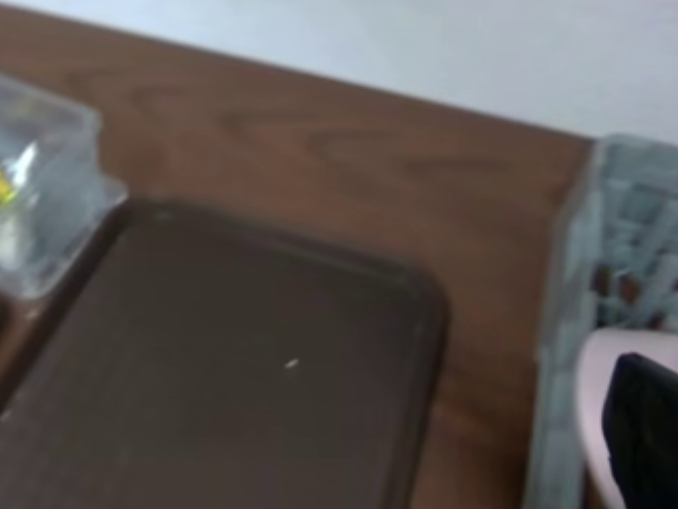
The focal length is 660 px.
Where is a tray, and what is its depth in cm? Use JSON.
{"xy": [216, 413], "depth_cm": 46.6}
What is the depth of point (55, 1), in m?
0.814
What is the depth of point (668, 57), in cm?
56.5
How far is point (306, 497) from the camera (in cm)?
42.4
